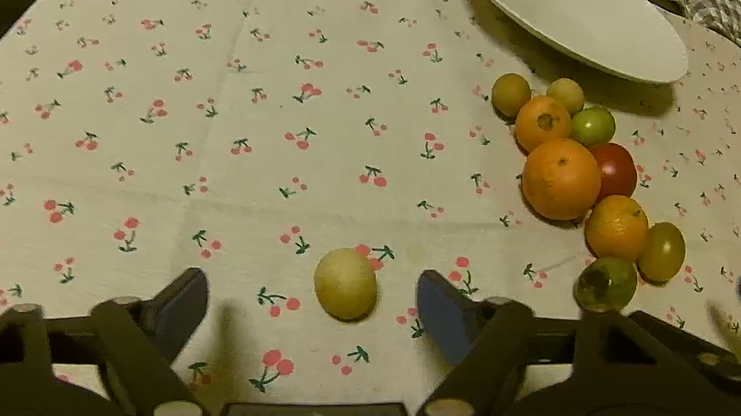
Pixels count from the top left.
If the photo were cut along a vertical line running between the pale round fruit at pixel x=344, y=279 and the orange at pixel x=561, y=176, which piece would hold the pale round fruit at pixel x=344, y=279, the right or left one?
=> left
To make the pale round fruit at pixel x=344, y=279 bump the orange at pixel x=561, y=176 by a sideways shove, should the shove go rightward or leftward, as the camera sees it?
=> rightward
